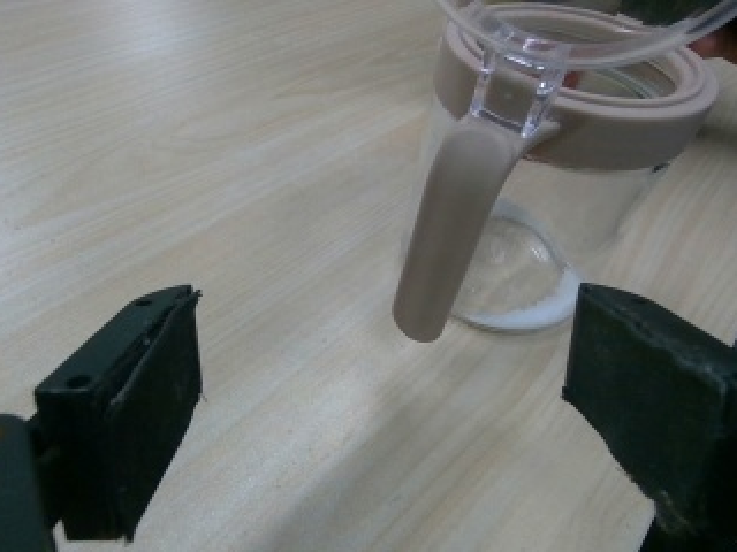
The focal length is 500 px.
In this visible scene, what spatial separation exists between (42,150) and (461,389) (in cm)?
22.6

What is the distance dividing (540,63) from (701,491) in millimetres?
90

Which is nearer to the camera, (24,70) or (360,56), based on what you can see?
(24,70)

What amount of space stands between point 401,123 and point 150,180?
0.148 meters

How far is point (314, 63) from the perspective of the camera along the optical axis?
343 millimetres

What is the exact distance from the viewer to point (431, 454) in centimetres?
15.6

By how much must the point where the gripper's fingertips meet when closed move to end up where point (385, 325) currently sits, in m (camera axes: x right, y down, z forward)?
(0.001, 0.012, 0.077)

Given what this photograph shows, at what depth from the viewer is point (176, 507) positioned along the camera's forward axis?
0.443ft

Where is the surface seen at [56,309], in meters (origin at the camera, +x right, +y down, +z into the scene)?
(-0.113, 0.012, 0.173)

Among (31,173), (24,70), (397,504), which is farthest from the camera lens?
(24,70)

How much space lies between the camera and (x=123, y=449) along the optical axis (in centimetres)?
6.5

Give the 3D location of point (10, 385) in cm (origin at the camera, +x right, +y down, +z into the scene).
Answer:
(-11.3, 3.5, 15.1)

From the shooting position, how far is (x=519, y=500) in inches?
5.90

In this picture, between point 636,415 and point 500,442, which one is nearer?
point 636,415

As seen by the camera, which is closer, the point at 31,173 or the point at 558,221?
the point at 558,221

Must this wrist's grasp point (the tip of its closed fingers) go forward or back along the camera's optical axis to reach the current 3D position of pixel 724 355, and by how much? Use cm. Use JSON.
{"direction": "back", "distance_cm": 4.1}

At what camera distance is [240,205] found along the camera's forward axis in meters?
0.227

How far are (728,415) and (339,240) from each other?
0.168m

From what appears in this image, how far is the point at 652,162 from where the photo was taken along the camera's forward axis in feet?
0.453

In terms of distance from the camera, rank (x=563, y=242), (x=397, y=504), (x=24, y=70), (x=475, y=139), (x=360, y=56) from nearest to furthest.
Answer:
(x=475, y=139) → (x=397, y=504) → (x=563, y=242) → (x=24, y=70) → (x=360, y=56)

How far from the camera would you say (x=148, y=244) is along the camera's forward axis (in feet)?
0.662

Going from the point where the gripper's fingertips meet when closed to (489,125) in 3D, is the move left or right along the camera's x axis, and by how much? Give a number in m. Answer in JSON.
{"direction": "right", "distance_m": 0.024}

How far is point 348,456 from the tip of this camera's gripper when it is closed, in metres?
0.063

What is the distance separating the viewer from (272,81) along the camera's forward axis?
31.7 centimetres

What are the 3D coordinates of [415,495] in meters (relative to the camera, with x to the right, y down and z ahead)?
(0.014, 0.064, 0.146)

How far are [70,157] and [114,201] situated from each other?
43mm

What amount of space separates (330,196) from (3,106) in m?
0.187
